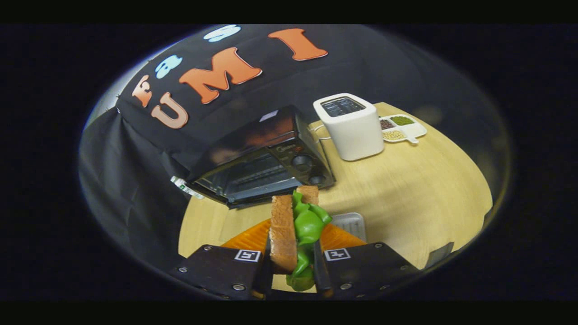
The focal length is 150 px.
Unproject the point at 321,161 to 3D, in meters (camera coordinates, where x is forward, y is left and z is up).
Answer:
(0.255, -0.050, 0.013)

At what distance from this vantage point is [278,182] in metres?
0.394

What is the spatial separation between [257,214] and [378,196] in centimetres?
32.7

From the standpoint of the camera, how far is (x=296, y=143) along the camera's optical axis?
0.736ft

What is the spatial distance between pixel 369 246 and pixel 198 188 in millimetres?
452

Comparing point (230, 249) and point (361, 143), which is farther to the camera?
point (361, 143)

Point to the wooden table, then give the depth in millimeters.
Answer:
(406, 189), 232 millimeters

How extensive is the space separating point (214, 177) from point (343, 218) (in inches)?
15.52

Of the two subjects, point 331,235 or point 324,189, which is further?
point 324,189

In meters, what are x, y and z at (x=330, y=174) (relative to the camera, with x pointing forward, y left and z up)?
(0.289, -0.076, -0.015)

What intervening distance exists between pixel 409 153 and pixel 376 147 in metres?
0.093

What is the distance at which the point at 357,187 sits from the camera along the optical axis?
11.93 inches

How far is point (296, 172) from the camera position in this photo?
0.274 m

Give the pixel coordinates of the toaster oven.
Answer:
[262,162]

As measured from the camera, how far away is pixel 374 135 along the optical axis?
0.284 meters

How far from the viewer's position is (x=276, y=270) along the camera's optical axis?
7.7cm

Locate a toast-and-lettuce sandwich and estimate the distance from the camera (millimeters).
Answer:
(293, 234), 91 millimeters

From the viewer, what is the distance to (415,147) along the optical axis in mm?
275

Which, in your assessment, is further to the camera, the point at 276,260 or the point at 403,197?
the point at 403,197

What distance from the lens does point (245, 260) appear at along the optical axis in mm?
60
